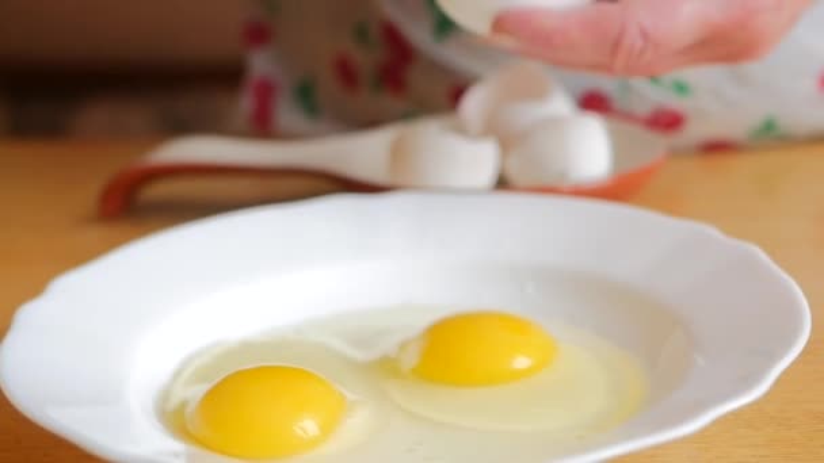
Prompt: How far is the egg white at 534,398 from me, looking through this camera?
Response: Around 466 millimeters.

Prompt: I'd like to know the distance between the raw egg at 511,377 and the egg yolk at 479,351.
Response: Around 11 millimeters.

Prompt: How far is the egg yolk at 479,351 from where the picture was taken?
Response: Around 476 millimeters.

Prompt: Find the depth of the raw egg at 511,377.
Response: Around 476 millimeters.

